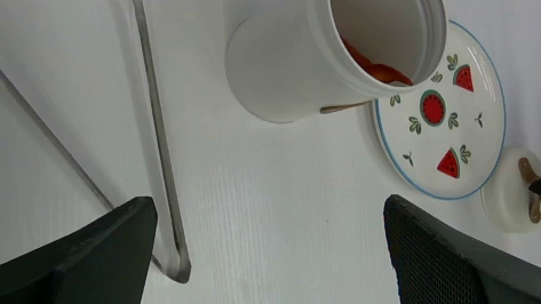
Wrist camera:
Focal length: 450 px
Question: In normalised coordinates running from -1 at the left edge to +1 at the right edge, is the plate at (442, 132)'s horizontal coordinate negative or positive?
Answer: positive

Question: If the image were mistakenly rotated 180 degrees, which side of centre would the food at (383, 73) land on, right or left?
Answer: left

Question: If the food at (383, 73) were moved to the opposite side of the gripper, would it then be to the left of the gripper from the camera's view?
Answer: yes

